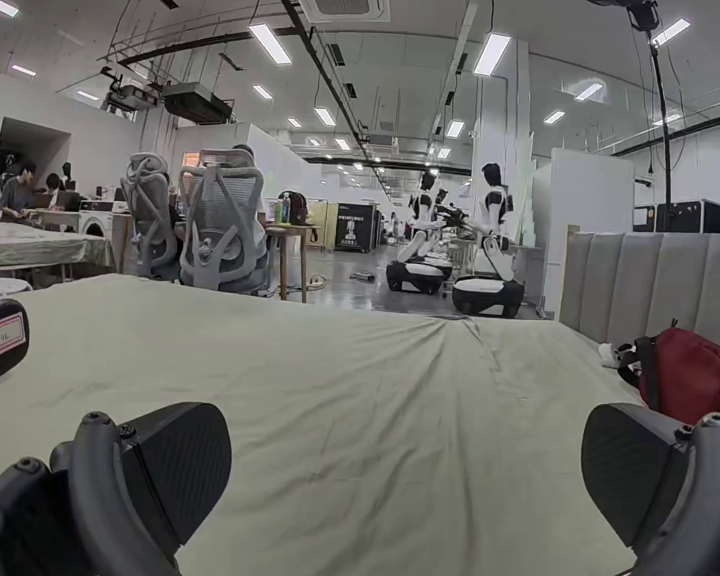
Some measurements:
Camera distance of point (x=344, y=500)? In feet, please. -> About 1.0 ft.
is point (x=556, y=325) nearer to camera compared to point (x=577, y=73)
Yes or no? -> Yes.
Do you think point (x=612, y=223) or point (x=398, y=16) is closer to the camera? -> Point (x=612, y=223).
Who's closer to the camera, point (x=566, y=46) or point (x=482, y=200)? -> Point (x=482, y=200).
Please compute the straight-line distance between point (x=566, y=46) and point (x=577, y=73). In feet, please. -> About 3.4 ft.
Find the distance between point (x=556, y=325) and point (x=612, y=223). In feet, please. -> About 8.2 ft.
